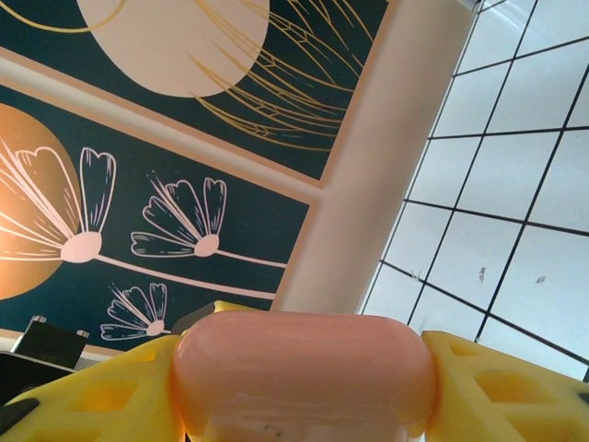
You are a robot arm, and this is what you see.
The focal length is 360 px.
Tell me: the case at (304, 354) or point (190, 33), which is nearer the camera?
The case at (304, 354).
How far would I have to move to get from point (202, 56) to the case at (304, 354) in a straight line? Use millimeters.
About 529 mm.
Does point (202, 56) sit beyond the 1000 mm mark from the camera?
No.
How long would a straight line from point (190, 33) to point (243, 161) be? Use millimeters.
About 190 mm.
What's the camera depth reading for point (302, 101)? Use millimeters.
About 567 mm.
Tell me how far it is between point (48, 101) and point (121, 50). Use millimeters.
About 115 mm.
